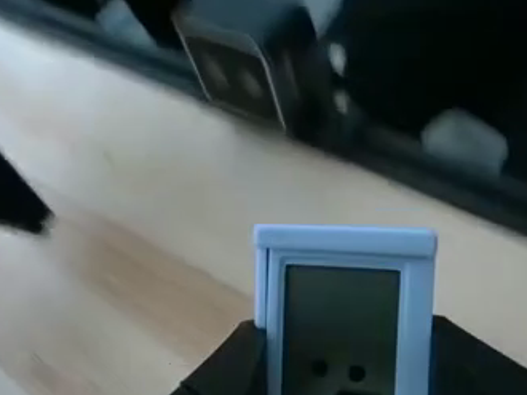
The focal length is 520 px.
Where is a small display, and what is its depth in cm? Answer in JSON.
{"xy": [339, 333], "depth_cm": 9.4}
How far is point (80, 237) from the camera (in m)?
0.221
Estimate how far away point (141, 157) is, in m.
0.233
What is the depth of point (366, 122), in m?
0.208
